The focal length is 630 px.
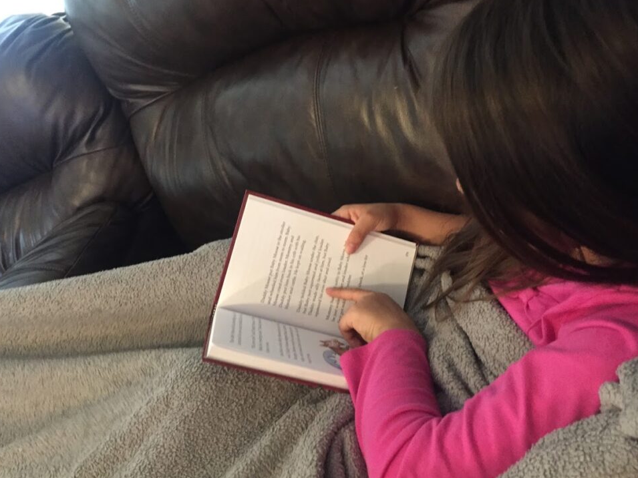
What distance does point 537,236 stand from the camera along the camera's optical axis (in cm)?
55

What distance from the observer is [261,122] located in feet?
2.96

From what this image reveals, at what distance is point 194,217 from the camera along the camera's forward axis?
1.05 m

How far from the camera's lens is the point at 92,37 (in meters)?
1.01

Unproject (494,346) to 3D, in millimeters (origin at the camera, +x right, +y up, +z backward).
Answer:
(184, -112, -656)

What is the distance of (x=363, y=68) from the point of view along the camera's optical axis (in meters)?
0.82

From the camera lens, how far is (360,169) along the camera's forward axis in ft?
2.78

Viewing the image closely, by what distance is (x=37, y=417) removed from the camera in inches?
28.3

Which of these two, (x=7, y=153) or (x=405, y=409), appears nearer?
(x=405, y=409)

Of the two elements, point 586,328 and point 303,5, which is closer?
point 586,328

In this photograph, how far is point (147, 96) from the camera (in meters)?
1.04

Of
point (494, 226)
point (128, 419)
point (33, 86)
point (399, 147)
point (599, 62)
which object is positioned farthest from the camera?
point (33, 86)

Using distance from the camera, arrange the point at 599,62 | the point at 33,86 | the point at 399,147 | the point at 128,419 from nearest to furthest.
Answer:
the point at 599,62, the point at 128,419, the point at 399,147, the point at 33,86

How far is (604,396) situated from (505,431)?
0.32 ft

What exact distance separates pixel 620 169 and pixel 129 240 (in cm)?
81

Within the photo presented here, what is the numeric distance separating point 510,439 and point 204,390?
0.32 metres

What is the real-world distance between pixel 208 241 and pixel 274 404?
44 centimetres

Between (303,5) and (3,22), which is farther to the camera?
(3,22)

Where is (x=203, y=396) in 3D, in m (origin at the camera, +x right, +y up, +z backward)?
(-0.12, -0.17, -0.67)

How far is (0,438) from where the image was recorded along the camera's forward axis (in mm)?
706

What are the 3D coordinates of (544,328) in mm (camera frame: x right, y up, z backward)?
(220, -87, -614)

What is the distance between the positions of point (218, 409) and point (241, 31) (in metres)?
0.52

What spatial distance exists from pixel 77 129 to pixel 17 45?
0.64ft
